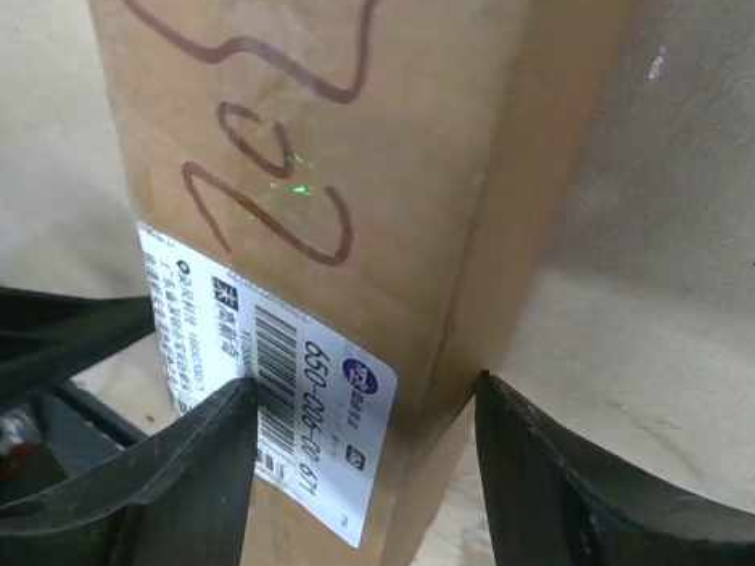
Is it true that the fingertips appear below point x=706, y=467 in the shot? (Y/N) N.
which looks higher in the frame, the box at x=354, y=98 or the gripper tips The box at x=354, y=98.
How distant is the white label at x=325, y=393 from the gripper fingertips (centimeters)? 2.0 centimeters.
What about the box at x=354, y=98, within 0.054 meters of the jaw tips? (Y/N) N.
